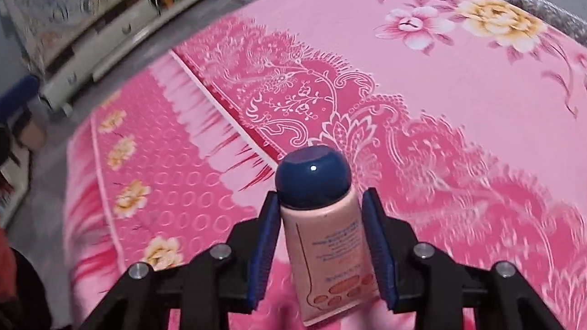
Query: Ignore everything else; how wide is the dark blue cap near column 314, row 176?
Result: roughly 0.031 m
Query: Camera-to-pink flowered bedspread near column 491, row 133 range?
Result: roughly 0.214 m
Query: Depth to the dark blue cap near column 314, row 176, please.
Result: roughly 0.107 m
